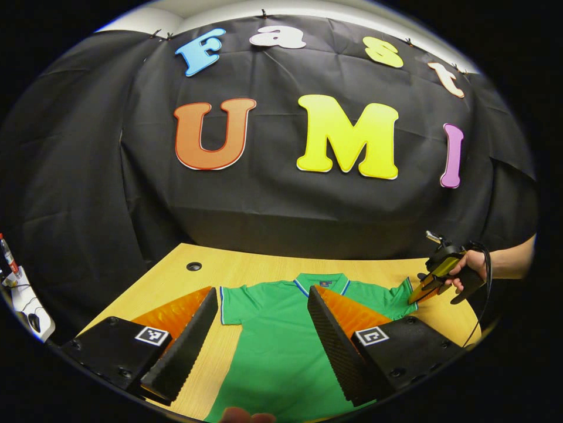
Q: Between the table seen at <246, 272> and the surface at <382, 312>, which is nearer the lens? Answer in a sentence.
A: Pretty sure it's the surface at <382, 312>.
Q: I'd like to know the distance between the surface at <297, 193> and the surface at <365, 181>. Tell me briefly.
A: Roughly 23.4 cm.
